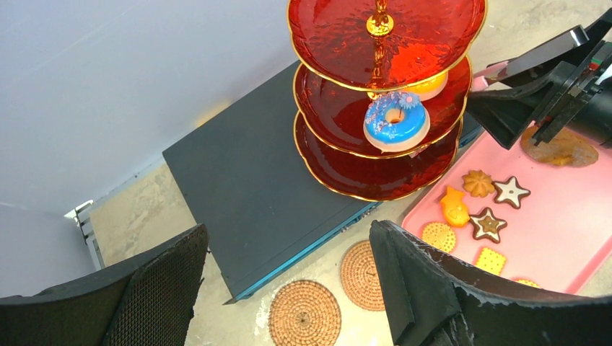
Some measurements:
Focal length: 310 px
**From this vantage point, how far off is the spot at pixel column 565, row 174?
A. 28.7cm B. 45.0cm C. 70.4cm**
B

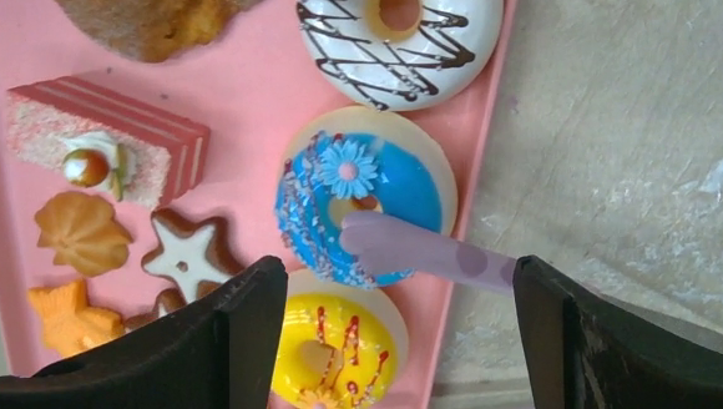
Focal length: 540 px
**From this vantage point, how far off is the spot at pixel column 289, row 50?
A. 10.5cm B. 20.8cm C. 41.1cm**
B

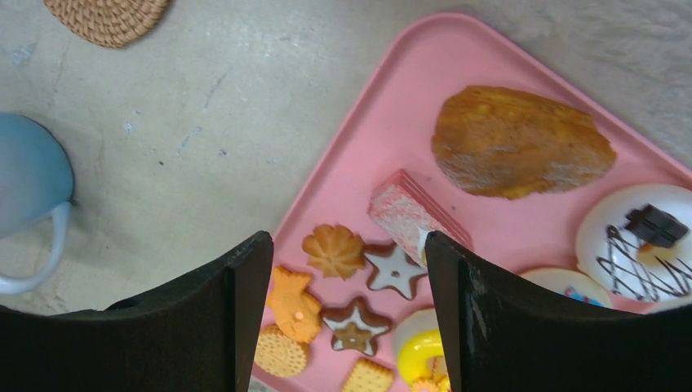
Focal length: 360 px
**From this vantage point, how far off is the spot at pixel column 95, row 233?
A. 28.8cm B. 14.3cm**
A

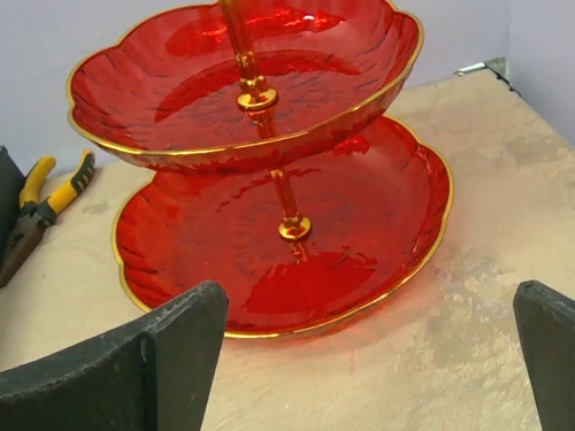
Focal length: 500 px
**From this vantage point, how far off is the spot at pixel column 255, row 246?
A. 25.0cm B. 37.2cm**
B

